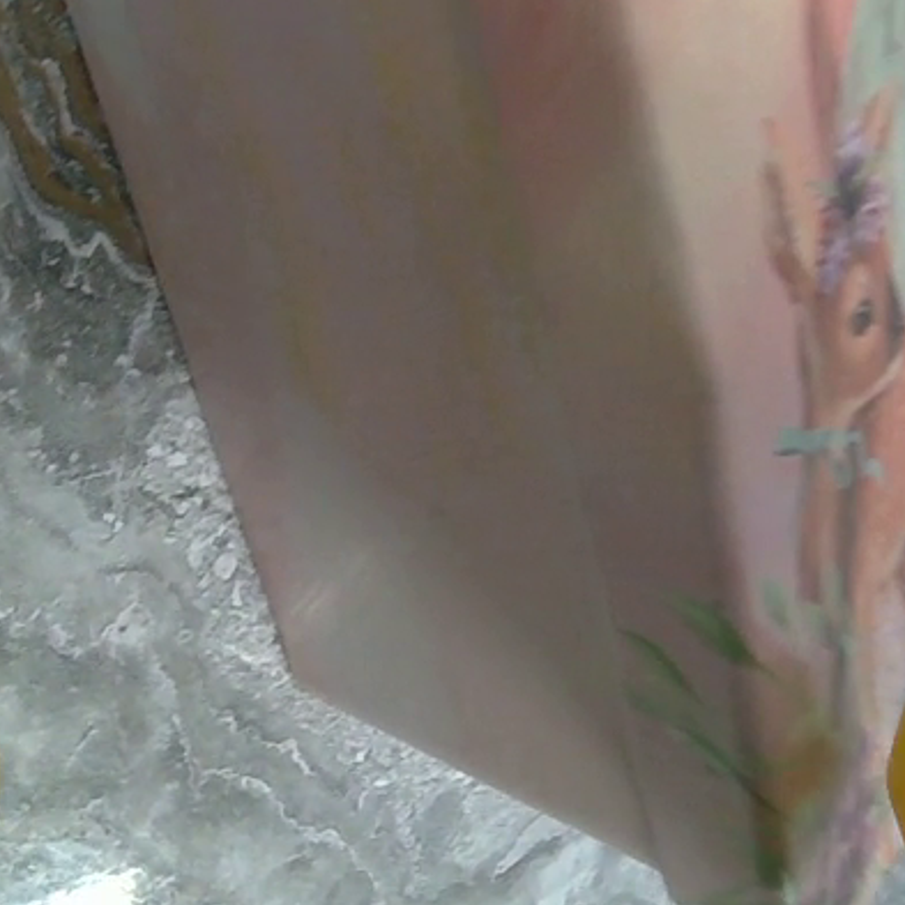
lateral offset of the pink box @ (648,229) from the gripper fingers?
1.5 cm right
